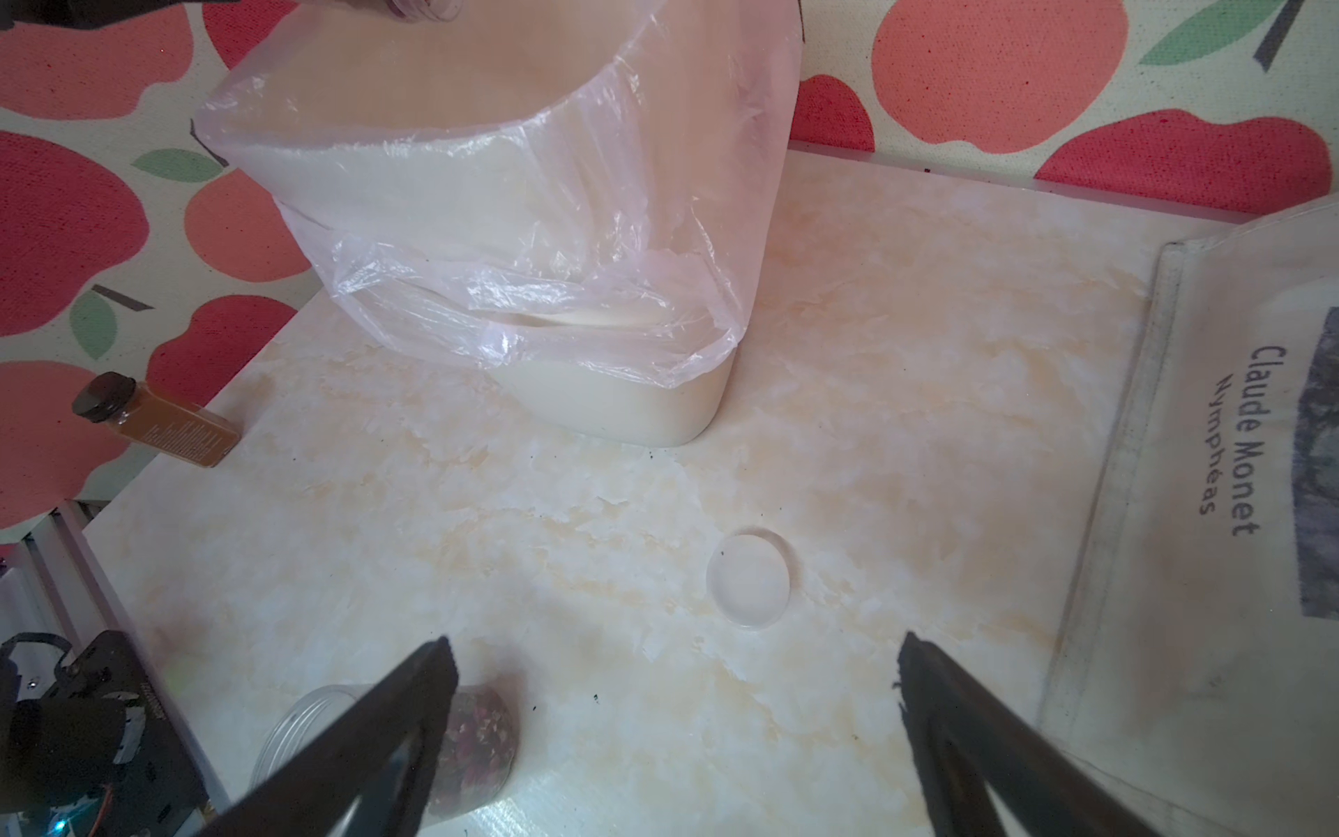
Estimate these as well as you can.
### Tell me if the round lid at (746, 570) would slide into a 0.1 meters opening without touching the sides.
Yes

### What's nearer the camera in this picture, the round lid at (746, 570) or the small brown bottle at (155, 420)?
The round lid

### What's the depth of the jar at (476, 757) in this frame?
Roughly 0.271 meters

